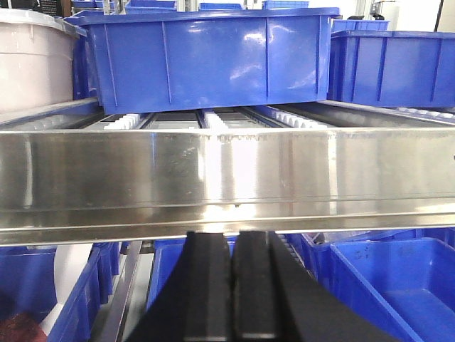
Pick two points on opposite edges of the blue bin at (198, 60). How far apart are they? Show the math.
Real size ≈ 41.7 cm
Edge pixels: (96, 65), (327, 54)
Size in the image = √((327 − 96)² + (65 − 54)²) = 231 px
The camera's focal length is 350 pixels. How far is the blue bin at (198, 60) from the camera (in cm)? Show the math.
Distance = focal length × real size / size in the image = 350 × 41.7 / 231 = 63.2 cm
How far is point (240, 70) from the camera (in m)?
0.650
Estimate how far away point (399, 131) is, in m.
0.308
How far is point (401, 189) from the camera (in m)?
0.328
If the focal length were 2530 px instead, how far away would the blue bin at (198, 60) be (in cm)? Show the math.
Distance = focal length × real size / size in the image = 2530 × 41.7 / 231 = 456.7 cm
